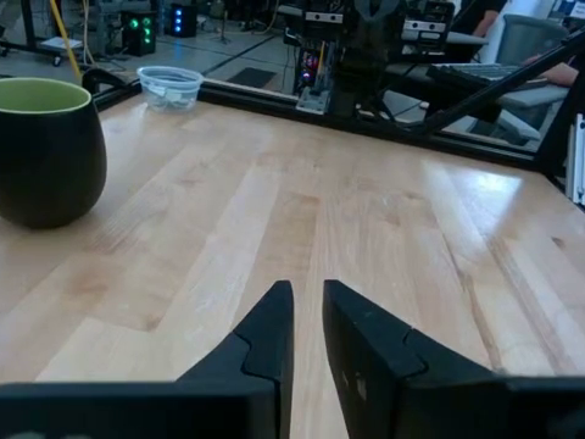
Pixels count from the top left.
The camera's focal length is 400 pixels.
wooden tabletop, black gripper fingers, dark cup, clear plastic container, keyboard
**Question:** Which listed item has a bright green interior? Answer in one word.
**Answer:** Cup

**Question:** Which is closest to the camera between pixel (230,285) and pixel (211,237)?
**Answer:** pixel (230,285)

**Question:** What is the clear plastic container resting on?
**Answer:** The clear plastic container is on the wooden tabletop, near its far edge.

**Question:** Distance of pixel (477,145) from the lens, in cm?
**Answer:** 72.3

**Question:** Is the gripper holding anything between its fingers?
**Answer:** No, it's empty.

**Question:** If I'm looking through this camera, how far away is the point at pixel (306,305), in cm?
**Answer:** 30.7

